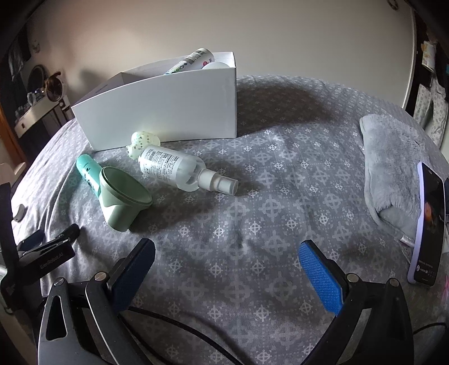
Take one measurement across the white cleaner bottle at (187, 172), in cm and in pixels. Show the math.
Physical size ≈ 3.8 cm
Edges: (182, 189), (193, 156)
Size in pixels = √((193 − 182)² + (189 − 156)²) = 35 px
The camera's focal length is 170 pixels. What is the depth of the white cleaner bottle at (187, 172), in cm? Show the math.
Distance from the camera = focal length × physical size ÷ size in pixels = 170 × 3.8 ÷ 35 = 18.5 cm
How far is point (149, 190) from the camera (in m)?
0.201
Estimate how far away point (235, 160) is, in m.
0.218
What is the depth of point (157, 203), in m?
0.188
